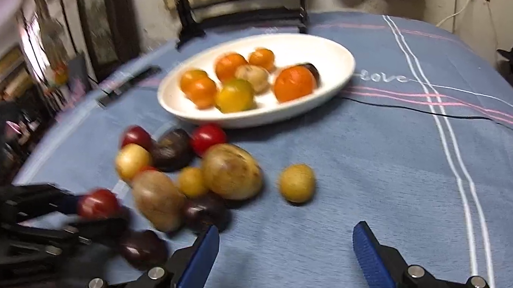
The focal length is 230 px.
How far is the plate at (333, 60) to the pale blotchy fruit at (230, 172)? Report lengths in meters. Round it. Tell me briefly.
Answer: The distance from the plate at (333, 60) to the pale blotchy fruit at (230, 172) is 0.23 m.
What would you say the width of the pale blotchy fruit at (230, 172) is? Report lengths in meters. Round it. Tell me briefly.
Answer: For the pale blotchy fruit at (230, 172), the width is 0.05 m.
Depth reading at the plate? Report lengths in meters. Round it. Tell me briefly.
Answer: From the viewpoint of this photo, the plate is 0.29 m away.
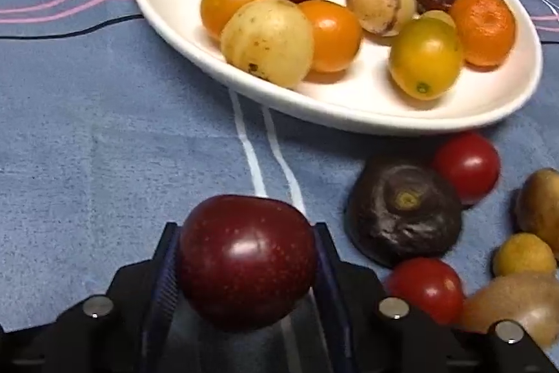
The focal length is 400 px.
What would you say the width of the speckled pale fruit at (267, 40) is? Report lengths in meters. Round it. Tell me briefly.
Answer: For the speckled pale fruit at (267, 40), the width is 0.04 m.
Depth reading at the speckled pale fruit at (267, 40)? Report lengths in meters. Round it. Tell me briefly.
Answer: From the viewpoint of this photo, the speckled pale fruit at (267, 40) is 0.15 m away.
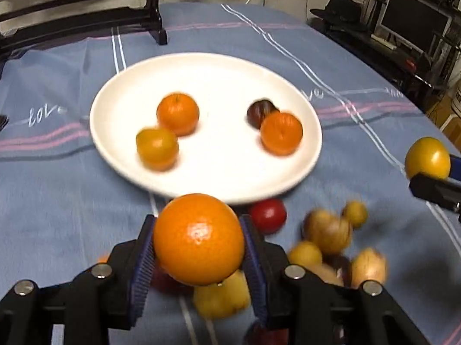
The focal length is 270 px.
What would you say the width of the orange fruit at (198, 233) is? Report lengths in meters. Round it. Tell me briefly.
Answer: For the orange fruit at (198, 233), the width is 0.03 m.
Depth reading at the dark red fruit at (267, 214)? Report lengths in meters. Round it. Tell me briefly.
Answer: From the viewpoint of this photo, the dark red fruit at (267, 214) is 0.20 m away.
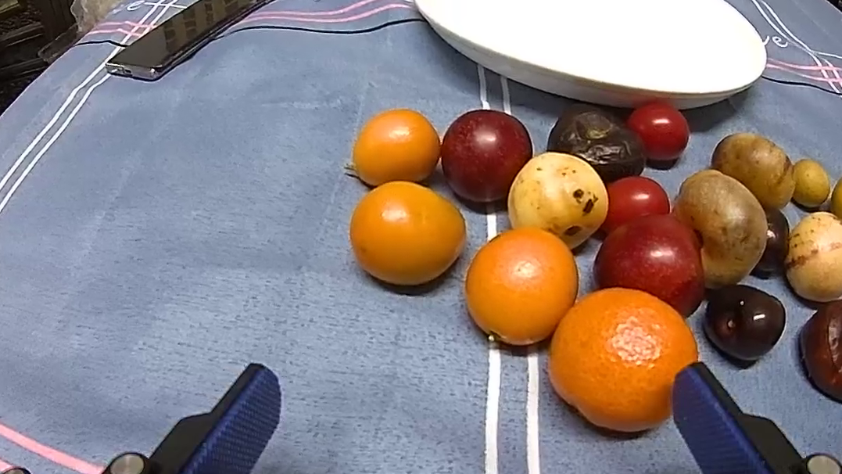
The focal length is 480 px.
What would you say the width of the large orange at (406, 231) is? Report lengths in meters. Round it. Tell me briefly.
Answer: For the large orange at (406, 231), the width is 0.04 m.
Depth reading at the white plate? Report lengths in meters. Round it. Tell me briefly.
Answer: From the viewpoint of this photo, the white plate is 0.33 m away.
